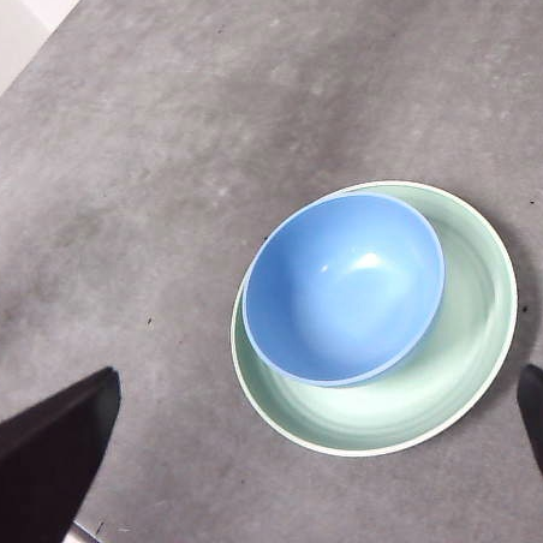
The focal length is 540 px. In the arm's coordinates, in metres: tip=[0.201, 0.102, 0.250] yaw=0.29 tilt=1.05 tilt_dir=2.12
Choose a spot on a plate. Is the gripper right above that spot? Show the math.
Plate: at (477, 315)
Spot straight below the gripper: (491, 536)
Error right in the picture ~ 0.015 m (measured parallel to the ground, though from here the point appears left of the landing spot)
Error up in the picture ~ 0.128 m
Picture right, in the arm's axes = (cos(yaw), sin(yaw)) = (cos(0.29), sin(0.29)) = (0.958, 0.286)
Picture up, in the arm's axes = (-sin(yaw), cos(yaw)) = (-0.286, 0.958)
Move = error right * picture right + error up * picture up = 0.015 * (0.958, 0.286) + 0.128 * (-0.286, 0.958) = (-0.022, 0.127) m
Target = tip + move = (0.201, 0.102) + (-0.022, 0.127) = (0.179, 0.229) m
Length of the move = sqrt((-0.022)**2 + 0.127**2) = 0.129 m
Lined up (within 0.02 m)? 0.129 >= 0.02, so no
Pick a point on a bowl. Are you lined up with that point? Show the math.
Bowl: at (344, 286)
Spot straight below the gripper: (491, 536)
Error right in the picture ~ -0.076 m
Error up in the picture ~ 0.169 m
Picture right, in the arm's axes = (cos(yaw), sin(yaw)) = (cos(0.29), sin(0.29)) = (0.958, 0.286)
Picture up, in the arm's axes = (-sin(yaw), cos(yaw)) = (-0.286, 0.958)
Move = error right * picture right + error up * picture up = -0.076 * (0.958, 0.286) + 0.169 * (-0.286, 0.958) = (-0.121, 0.140) m
Target = tip + move = (0.201, 0.102) + (-0.121, 0.140) = (0.080, 0.242) m
Length of the move = sqrt((-0.121)**2 + 0.140**2) = 0.185 m
Lined up (within 0.02 m)? 0.185 >= 0.02, so no
